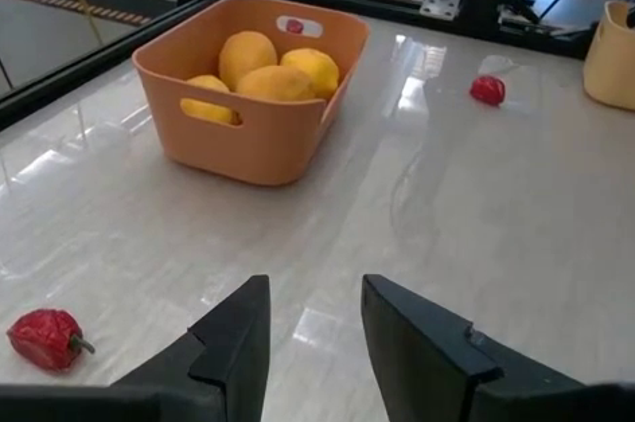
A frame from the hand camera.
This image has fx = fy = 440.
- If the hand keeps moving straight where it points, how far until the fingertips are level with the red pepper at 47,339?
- ~0.086m
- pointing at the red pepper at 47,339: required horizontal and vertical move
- 0.124m to the left, 0.071m down
